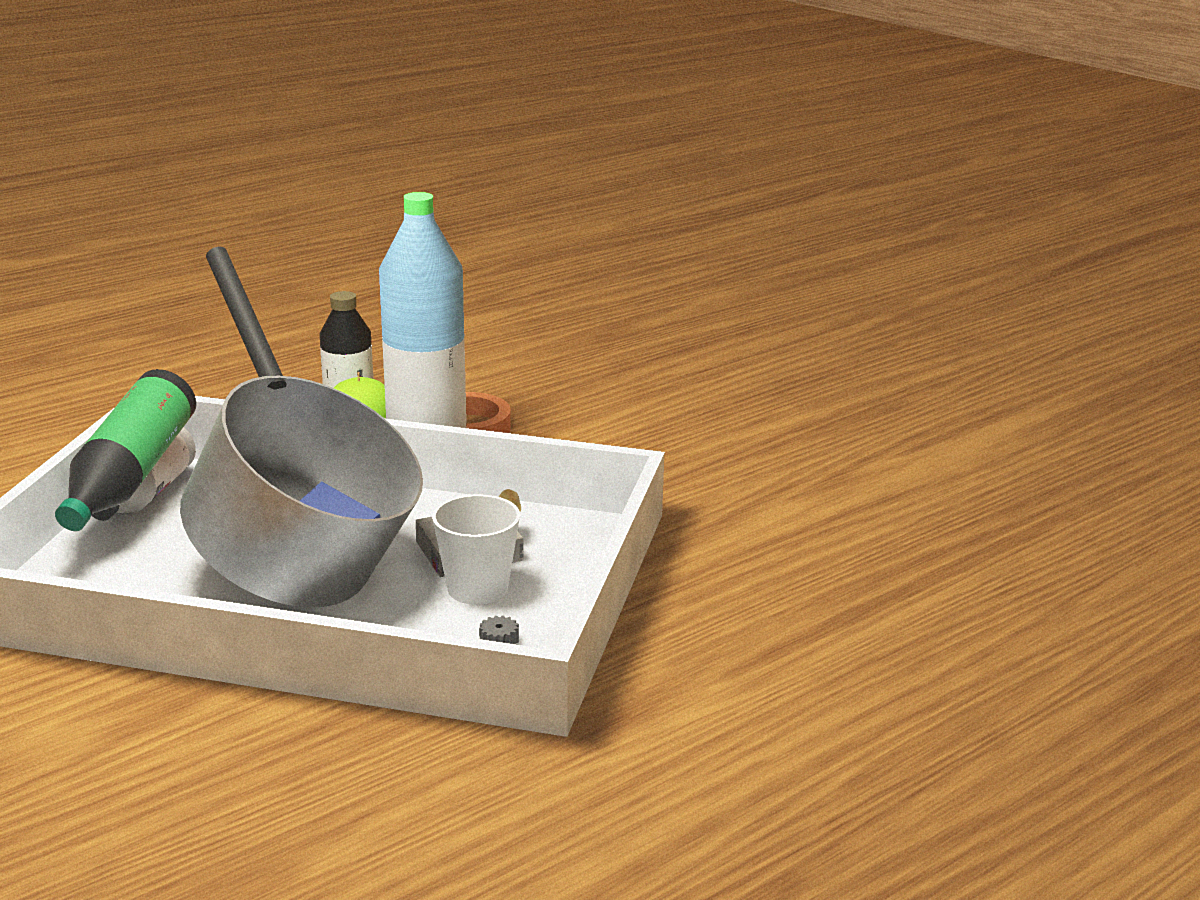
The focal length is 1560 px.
**Estimate how far from the lens the surface at <253, 858> is.**
It's about 3.8ft away.

**How much farther away does the surface at <749, 360> sit than the pot at <294, 459>?**
Depth difference is 1.5ft.

**Report the depth value at the surface at <371, 438>.**
Around 5.1ft.

**Quick sanity check: the surface at <421, 443> more than 8ft out from the camera?**
Nope

**Depth estimate for the cup at <476, 556>, please.**
The camera is 4.7ft from the cup at <476, 556>.

